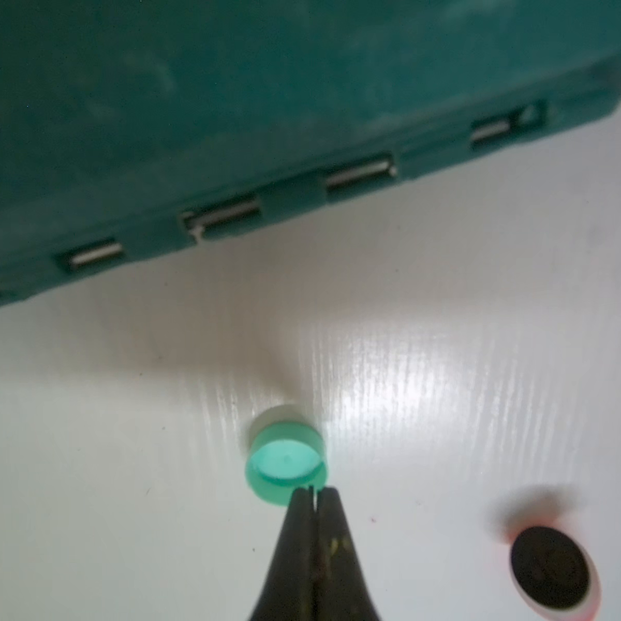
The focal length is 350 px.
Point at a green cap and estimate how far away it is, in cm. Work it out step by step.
Position in the image: (284, 467)
Edge pixels: (247, 480), (323, 442)
Size in pixels = sqrt((323 - 247)**2 + (480 - 442)**2) = 85 px
Physical size ~ 2.9 cm
Depth = focal length * physical size / size in pixels = 350 * 2.9 / 85 = 11.9 cm
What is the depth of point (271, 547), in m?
0.133
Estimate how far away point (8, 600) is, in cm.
14.2
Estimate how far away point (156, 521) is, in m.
0.127
